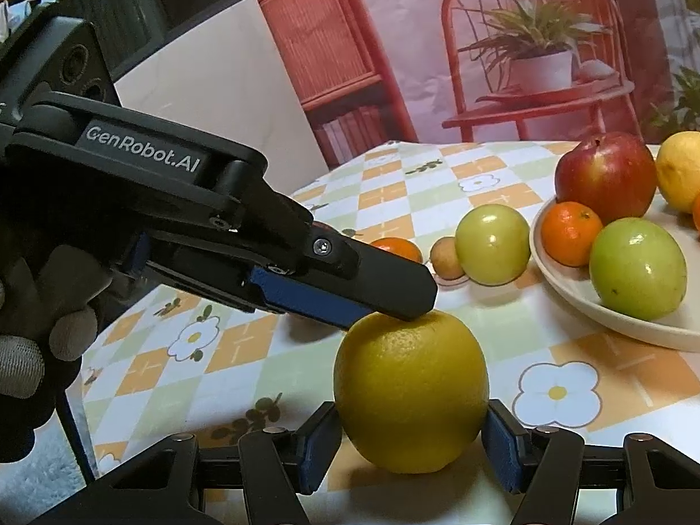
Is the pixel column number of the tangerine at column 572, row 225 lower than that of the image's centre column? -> no
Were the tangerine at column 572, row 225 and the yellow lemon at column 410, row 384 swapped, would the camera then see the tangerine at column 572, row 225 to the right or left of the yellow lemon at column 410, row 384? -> left
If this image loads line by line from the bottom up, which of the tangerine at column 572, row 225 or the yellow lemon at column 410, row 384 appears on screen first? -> the yellow lemon
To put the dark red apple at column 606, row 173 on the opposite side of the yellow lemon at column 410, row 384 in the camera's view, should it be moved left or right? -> left
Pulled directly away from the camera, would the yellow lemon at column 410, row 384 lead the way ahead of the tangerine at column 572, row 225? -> no
